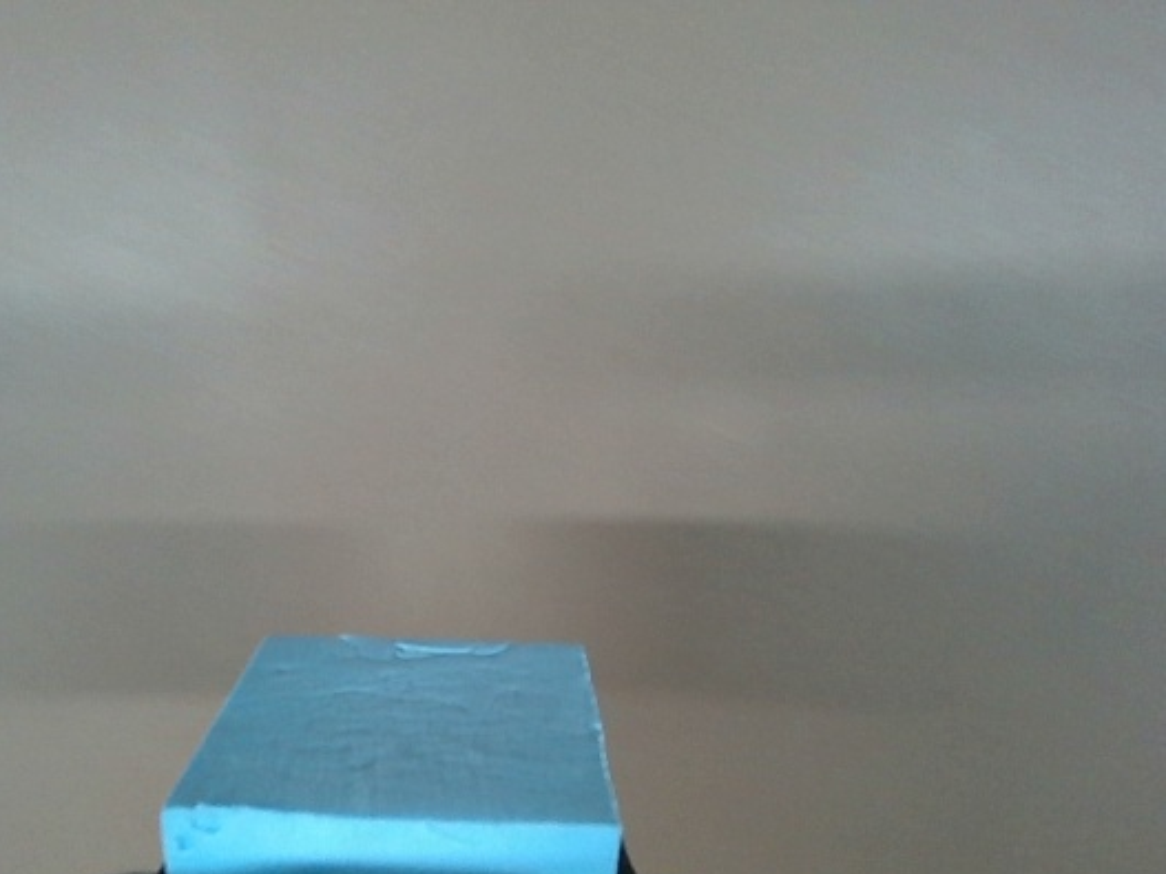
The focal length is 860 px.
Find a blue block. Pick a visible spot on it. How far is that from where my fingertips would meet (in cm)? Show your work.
Where the fingertips would meet: at (411, 864), depth ~ 16.4 cm
Blue block: at (392, 819), depth ~ 11.7 cm
Forward = object depth - fingertip depth = 11.7 - 16.4 = -4.7 cm
Right of the fingertips ~ 0.0 cm
Down from the fingertips ~ -2.4 cm
Total distance = sqrt(forward**2 + right**2 + down**2) = sqrt((-4.7)**2 + 0.0**2 + (-2.4)**2) = 5.3 cm
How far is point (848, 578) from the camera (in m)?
0.281
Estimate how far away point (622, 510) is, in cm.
28.1
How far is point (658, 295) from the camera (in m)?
0.262
